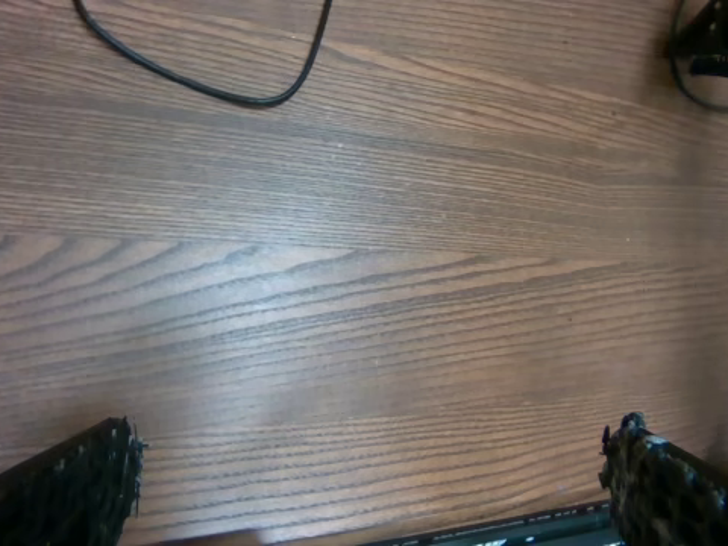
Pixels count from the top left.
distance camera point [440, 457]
14.3 inches.

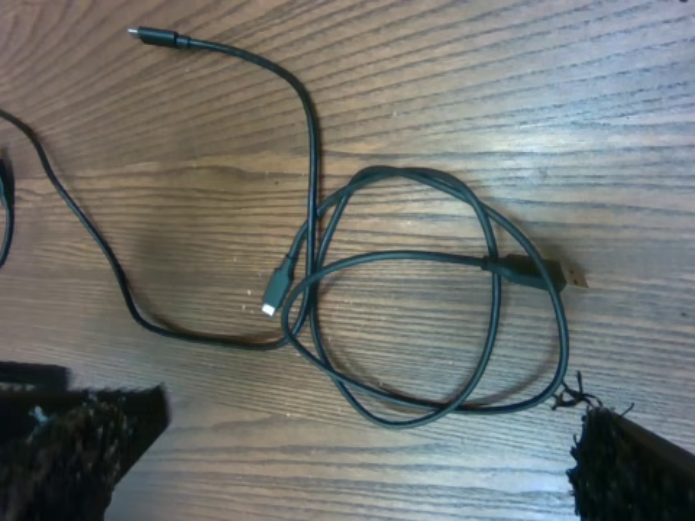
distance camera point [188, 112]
11.6 inches.

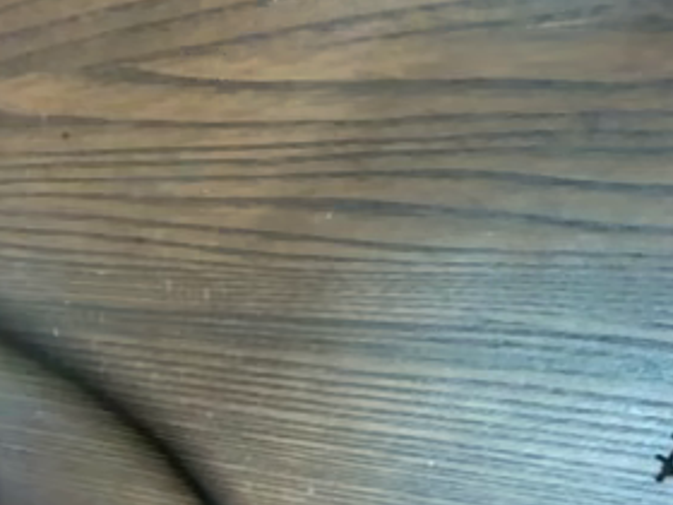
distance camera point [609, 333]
7.3 inches.

